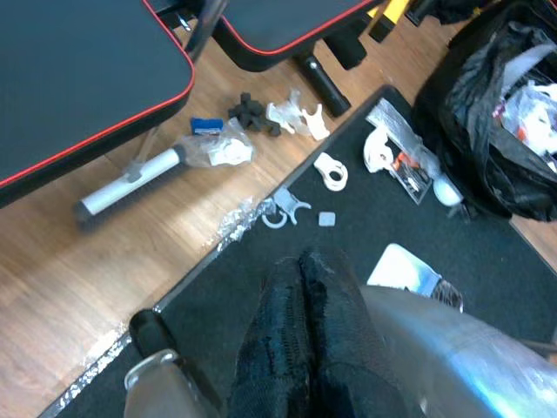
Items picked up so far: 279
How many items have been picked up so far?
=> 279 items
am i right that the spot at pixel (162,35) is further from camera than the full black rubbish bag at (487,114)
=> no
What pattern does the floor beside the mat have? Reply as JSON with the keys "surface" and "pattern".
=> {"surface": "floor", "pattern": "wood grain"}
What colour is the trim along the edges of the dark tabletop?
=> Red
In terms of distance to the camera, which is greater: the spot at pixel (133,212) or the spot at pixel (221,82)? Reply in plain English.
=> I'd go with the spot at pixel (221,82).
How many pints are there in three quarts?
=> There are six pints in three quarts.
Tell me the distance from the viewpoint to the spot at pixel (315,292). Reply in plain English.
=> Estimated at 7.7 cm.
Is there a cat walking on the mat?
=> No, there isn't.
